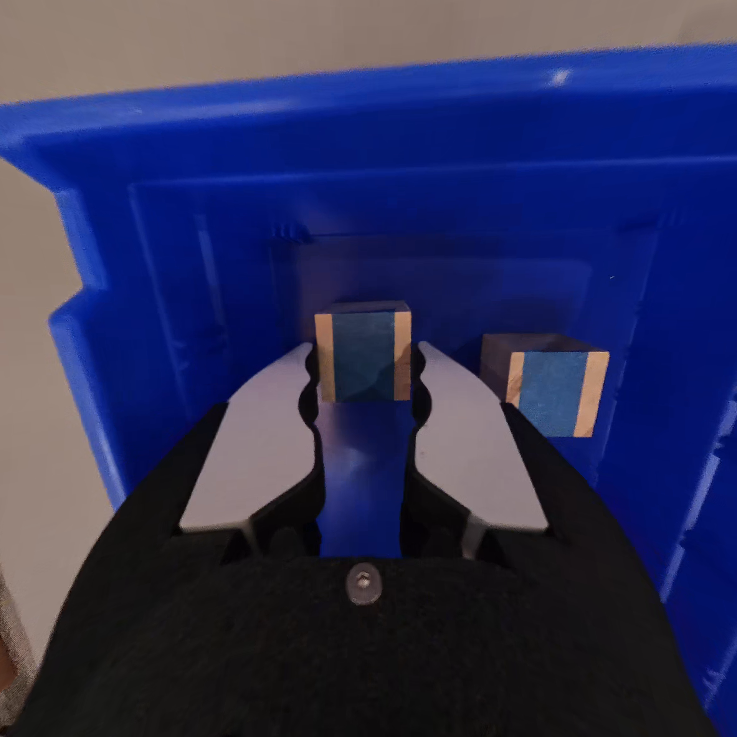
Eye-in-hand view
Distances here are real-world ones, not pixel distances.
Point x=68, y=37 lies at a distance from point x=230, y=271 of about 12.7 cm.
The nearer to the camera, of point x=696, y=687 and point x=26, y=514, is point x=696, y=687.
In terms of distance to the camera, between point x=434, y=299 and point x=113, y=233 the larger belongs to point x=434, y=299.
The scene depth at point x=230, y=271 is 11.9 cm.
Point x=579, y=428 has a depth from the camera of 13.4 cm.
